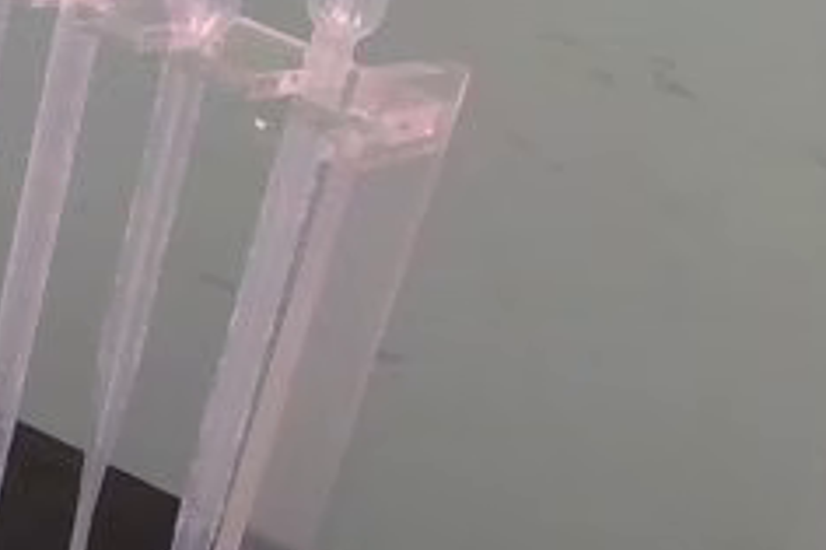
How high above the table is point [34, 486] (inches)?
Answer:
0.0 in
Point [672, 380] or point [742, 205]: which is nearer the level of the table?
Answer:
point [672, 380]
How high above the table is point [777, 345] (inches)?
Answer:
2.2 in
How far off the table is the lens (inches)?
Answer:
9.1 in
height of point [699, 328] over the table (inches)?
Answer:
1.9 in
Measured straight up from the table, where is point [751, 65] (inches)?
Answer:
6.5 in
